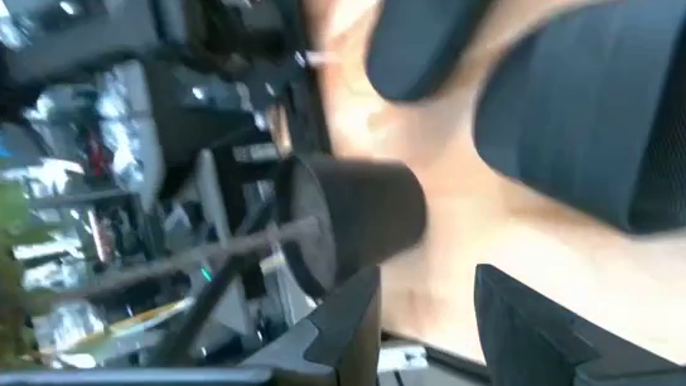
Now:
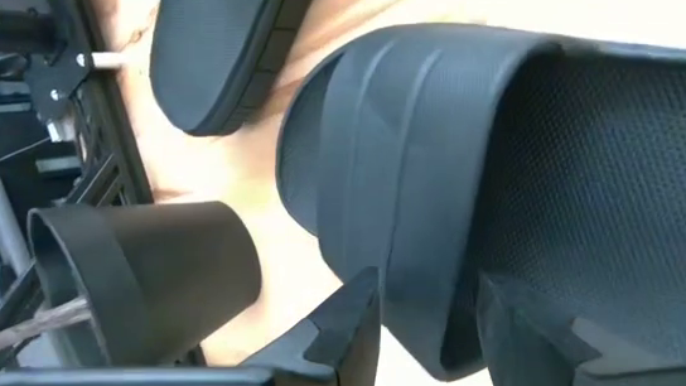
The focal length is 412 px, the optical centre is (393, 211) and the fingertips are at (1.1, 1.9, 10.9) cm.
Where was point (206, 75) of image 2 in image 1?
[413, 53]
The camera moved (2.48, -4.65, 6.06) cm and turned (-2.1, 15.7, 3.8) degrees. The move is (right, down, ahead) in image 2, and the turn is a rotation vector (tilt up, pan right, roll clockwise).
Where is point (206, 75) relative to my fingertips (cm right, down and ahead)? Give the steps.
Same point in image 1: (413, 53)
Lens distortion: small
With the camera's turn undone = (413, 53) rotated by (2.1, -15.7, -3.8) degrees = (286, 33)
Disparity in x = 286 − 206 = 80 px
Pixels from centre = 286 − 393 = -107 px
Depth = (focal length × move right − pixels from centre × move ahead) / disparity = (412 × 2.48 − (-107) × 6.06) / 80 = (1021.76 − (-648.42)) / 80 = 1670.18 / 80 = 20.9 cm
Right of the camera ≈ -9.6 cm
Down from the camera ≈ -7.0 cm
Offset = (right, down, depth) − fingertips = (-9.6, -7.0, 20.9) − (1.1, 1.9, 10.9) = (-10.7, -8.9, 10.0) cm
If I closed now, would that point be between the fingertips? no
